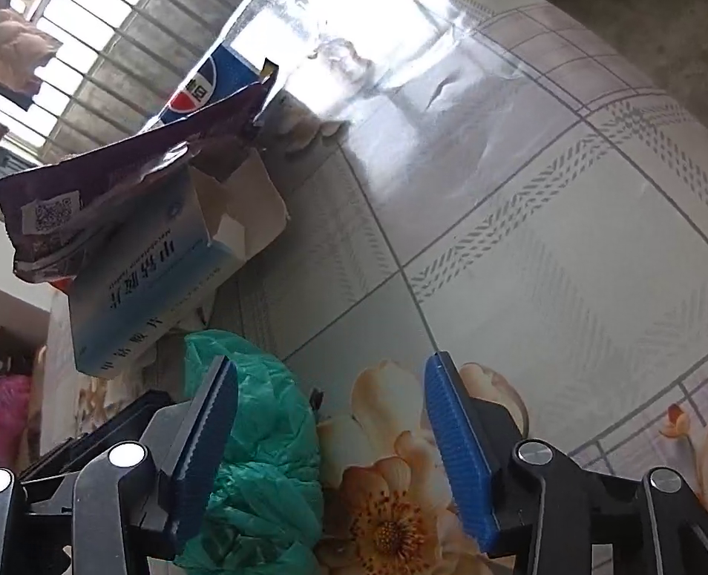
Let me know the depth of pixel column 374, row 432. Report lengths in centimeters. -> Roughly 16.6 centimeters
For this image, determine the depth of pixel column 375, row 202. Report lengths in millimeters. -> Roughly 216 millimeters
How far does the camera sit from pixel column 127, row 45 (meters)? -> Roughly 1.876 meters
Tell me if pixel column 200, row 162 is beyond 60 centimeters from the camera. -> No
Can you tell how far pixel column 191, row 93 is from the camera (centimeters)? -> Roughly 30.8 centimeters
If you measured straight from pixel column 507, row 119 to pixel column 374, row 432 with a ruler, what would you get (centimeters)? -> Roughly 14.0 centimeters
